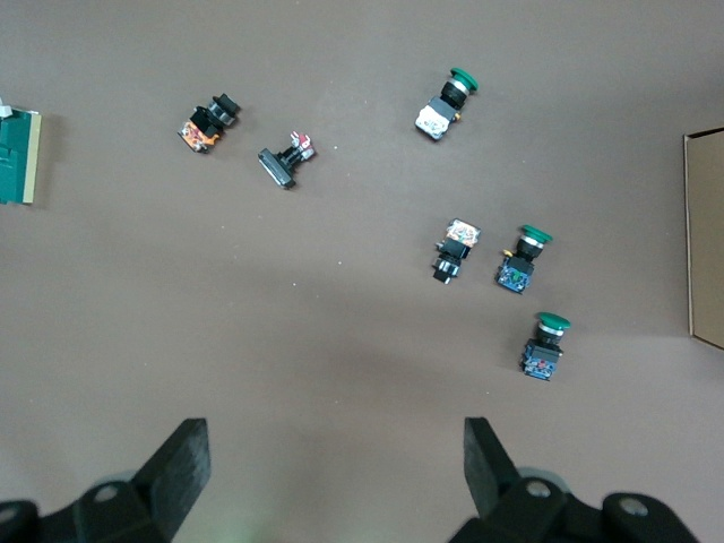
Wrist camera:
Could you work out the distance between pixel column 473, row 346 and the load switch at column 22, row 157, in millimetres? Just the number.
648

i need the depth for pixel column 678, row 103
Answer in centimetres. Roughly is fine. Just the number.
50

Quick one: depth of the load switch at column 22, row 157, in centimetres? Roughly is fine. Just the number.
58

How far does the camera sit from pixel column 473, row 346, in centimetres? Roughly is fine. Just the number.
57

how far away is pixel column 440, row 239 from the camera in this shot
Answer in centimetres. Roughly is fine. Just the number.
55

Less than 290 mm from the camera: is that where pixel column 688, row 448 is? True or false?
false

